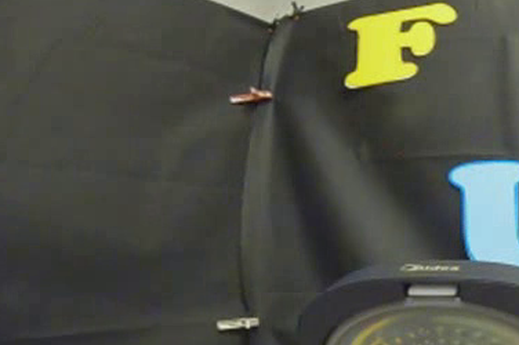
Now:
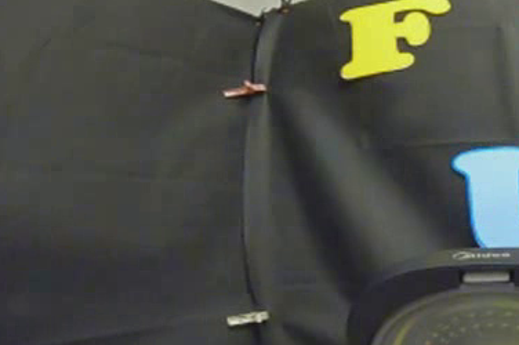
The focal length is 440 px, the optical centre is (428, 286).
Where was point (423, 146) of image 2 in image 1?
[420, 158]
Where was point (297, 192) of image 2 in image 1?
[295, 199]
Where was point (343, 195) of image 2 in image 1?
[339, 204]
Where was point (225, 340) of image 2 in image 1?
[215, 343]
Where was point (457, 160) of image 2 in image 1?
[454, 173]
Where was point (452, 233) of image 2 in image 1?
[443, 247]
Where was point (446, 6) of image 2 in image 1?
[453, 16]
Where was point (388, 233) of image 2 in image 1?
[380, 245]
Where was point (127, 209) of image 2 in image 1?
[126, 208]
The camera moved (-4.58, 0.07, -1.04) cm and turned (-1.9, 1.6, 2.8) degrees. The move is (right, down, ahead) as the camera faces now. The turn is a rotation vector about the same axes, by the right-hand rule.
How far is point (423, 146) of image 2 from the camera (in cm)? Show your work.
In image 1: (420, 158)
Lens distortion: too large to triangulate
Depth by eye ~ 90.2 cm
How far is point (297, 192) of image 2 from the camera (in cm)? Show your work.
In image 1: (295, 199)
Lens distortion: too large to triangulate
Depth by eye ~ 101.6 cm
